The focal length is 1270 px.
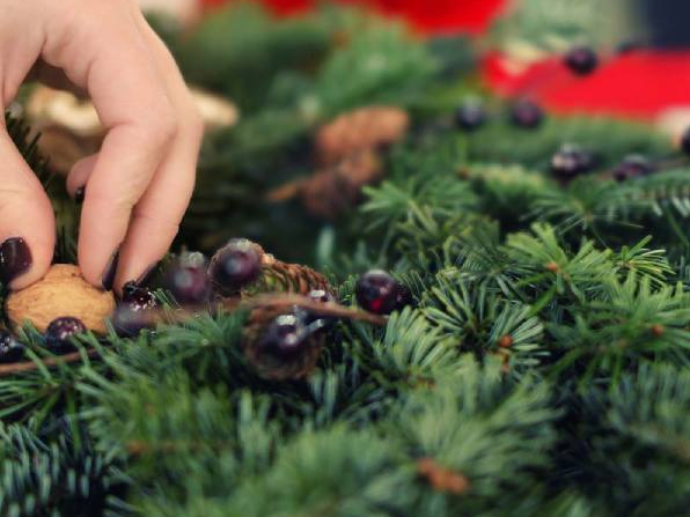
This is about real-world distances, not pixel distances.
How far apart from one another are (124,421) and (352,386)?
0.23 feet

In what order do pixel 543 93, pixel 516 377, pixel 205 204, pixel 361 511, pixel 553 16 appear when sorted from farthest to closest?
pixel 543 93 → pixel 553 16 → pixel 205 204 → pixel 516 377 → pixel 361 511

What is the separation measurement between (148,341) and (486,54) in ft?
1.27

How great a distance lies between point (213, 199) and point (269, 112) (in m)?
0.12

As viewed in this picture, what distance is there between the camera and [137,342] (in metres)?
0.36

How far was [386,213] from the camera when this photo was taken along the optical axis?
1.58ft

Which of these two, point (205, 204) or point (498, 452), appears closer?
point (498, 452)

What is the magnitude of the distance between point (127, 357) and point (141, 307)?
0.03 metres

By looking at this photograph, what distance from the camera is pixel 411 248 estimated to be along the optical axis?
1.53 feet

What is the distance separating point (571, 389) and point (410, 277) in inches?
2.7

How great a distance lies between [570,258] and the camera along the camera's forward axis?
0.39 m

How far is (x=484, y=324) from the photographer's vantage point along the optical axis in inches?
14.9

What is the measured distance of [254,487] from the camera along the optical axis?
30cm

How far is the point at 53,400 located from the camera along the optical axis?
0.35 metres

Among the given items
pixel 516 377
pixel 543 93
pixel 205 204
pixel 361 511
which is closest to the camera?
pixel 361 511

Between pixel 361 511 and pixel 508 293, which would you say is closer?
pixel 361 511

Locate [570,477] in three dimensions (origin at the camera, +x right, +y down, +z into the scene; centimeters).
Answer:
(6, 6, 36)

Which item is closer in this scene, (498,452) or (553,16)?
(498,452)

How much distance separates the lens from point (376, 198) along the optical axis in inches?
18.8

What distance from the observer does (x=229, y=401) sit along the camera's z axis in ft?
1.12

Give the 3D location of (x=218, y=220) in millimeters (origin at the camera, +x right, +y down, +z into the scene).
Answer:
(-51, -15, 509)

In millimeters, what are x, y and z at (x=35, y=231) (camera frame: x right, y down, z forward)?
(-94, -8, 381)

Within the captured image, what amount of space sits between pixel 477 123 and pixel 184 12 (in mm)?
534
